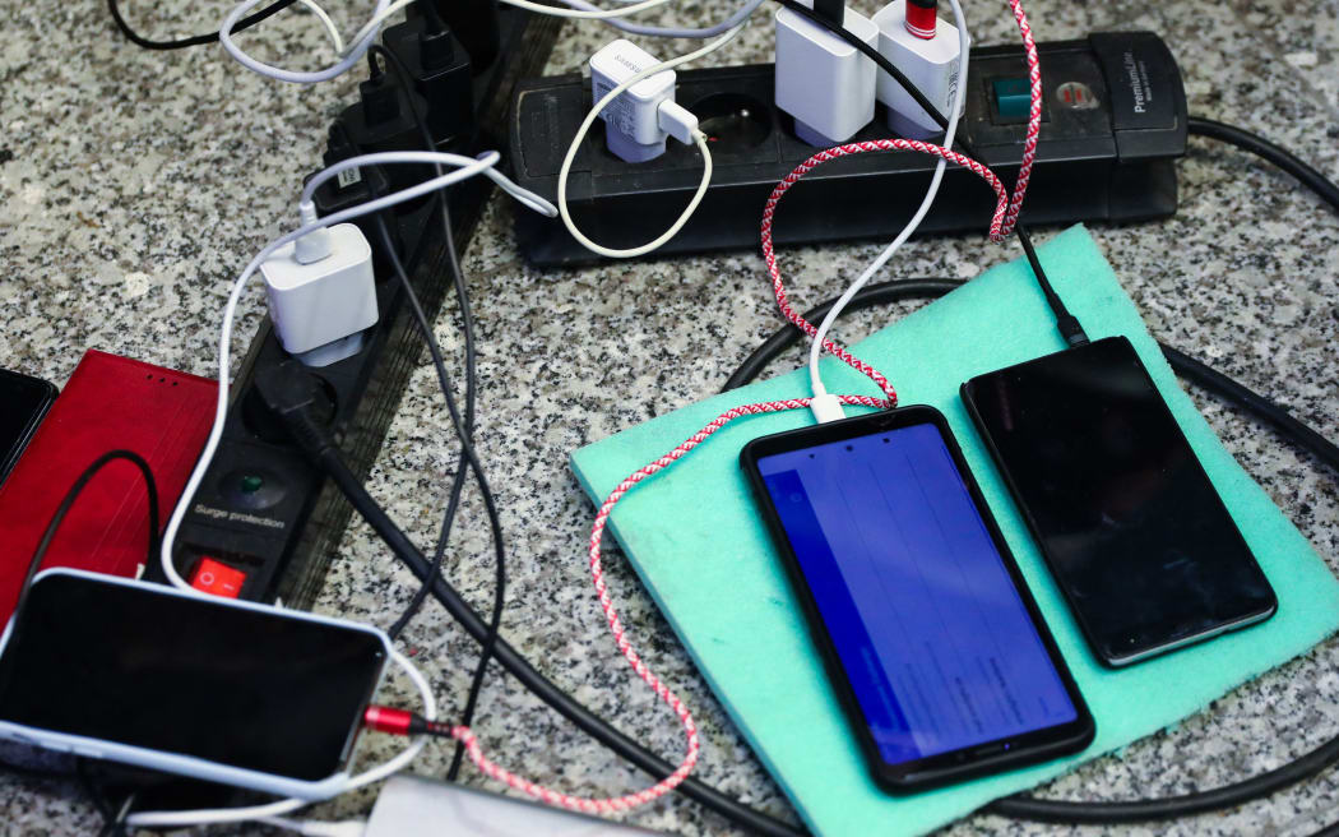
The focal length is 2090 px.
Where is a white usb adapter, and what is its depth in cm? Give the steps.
Position in the image: (321, 292)
Opposite edges: (315, 209), (318, 365)
Size in the image = sqrt((318 - 315)^2 + (365 - 209)^2) = 156 px
Real size ≈ 6.4 cm
Depth = focal length * real size / size in the image = 2090 * 6.4 / 156 = 85.7 cm
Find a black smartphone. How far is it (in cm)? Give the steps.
Position in the image: (914, 600)
Opposite edges: (815, 426), (1009, 766)
Size in the image = sqrt((1009 - 815)^2 + (766 - 426)^2) = 391 px
Real size ≈ 15.5 cm
Depth = focal length * real size / size in the image = 2090 * 15.5 / 391 = 82.9 cm
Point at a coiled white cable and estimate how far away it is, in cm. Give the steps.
Position in the image: (288, 237)
Opposite edges: (160, 559), (438, 152)
Size in the image = sqrt((438 - 160)^2 + (559 - 152)^2) = 493 px
Real size ≈ 19.8 cm
Depth = focal length * real size / size in the image = 2090 * 19.8 / 493 = 83.9 cm
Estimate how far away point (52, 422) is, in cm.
88.7
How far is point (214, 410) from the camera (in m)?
0.889
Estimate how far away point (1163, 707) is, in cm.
81.9
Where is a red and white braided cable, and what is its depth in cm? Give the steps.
Position in the image: (621, 632)
Opposite edges: (554, 805), (758, 403)
Size in the image = sqrt((758 - 554)^2 + (805 - 403)^2) = 451 px
Real size ≈ 17.4 cm
Depth = focal length * real size / size in the image = 2090 * 17.4 / 451 = 80.6 cm
